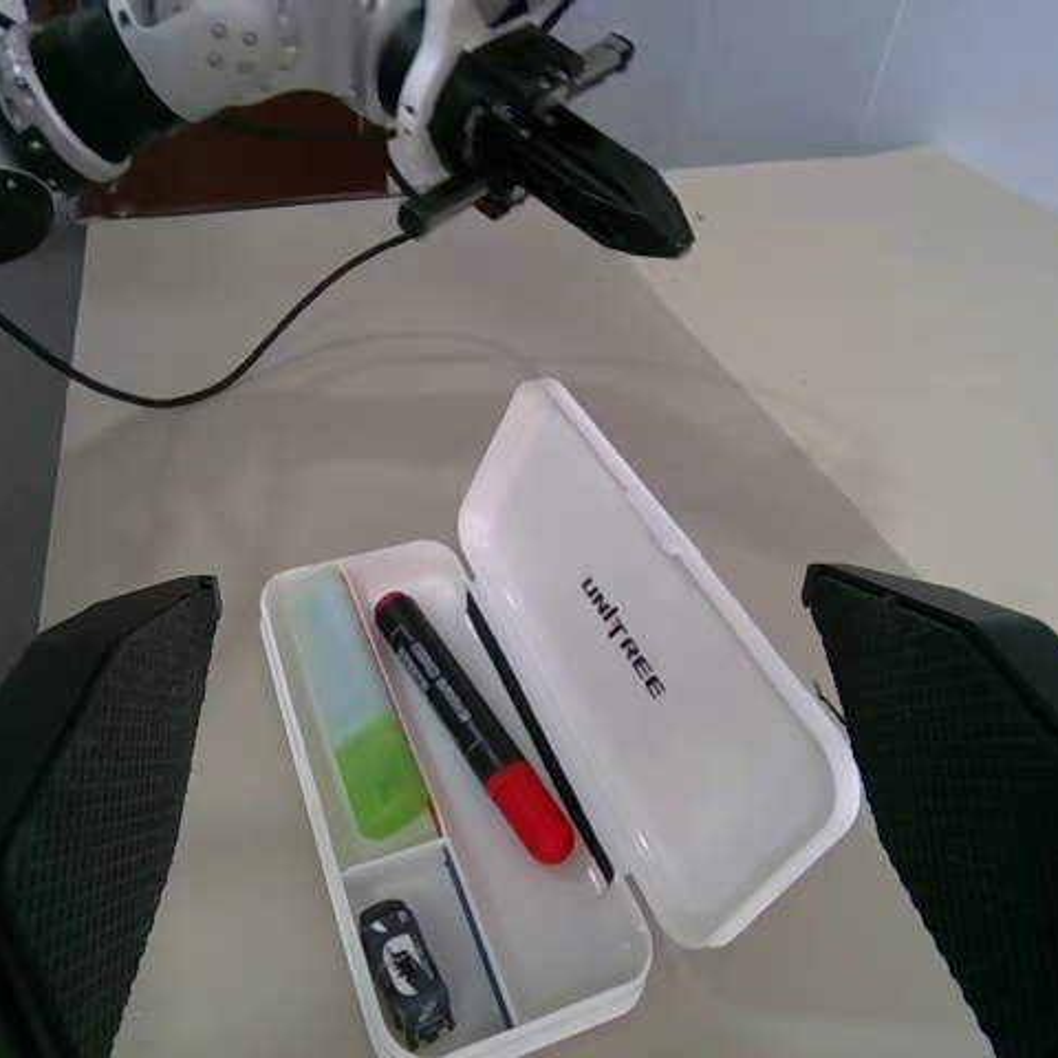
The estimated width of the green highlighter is 27 mm.
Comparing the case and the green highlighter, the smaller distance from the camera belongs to the case.
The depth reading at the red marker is 298 mm.
